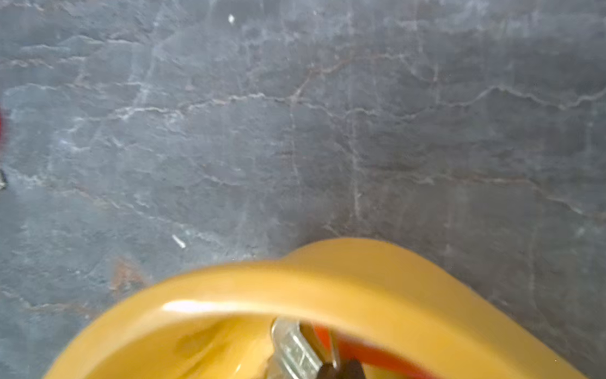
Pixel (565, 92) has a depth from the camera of 87 mm.
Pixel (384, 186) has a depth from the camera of 107 mm.
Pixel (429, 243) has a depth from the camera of 104 mm.
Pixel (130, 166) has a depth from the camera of 136 mm.
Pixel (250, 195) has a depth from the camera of 122 mm.
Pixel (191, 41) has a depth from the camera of 123 mm.
